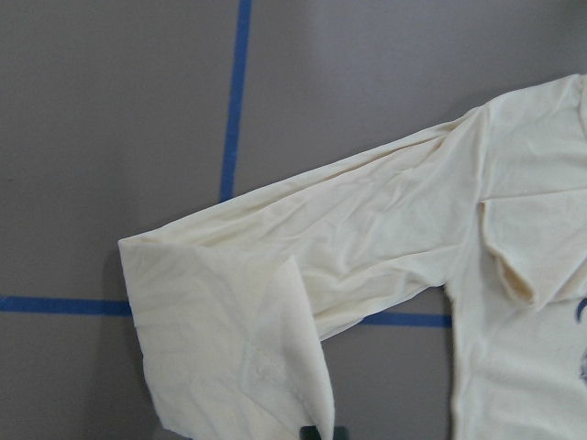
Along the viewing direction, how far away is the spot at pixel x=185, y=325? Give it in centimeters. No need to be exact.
Approximately 25 centimeters.
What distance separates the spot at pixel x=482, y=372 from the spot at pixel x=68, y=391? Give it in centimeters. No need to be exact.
Approximately 30 centimeters.
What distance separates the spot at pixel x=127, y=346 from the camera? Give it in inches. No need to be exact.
Approximately 11 inches.
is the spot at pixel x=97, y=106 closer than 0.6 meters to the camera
Yes.
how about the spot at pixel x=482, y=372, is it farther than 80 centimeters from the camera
No.
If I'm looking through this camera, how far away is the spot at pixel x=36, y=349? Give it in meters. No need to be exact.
Approximately 0.27 meters.
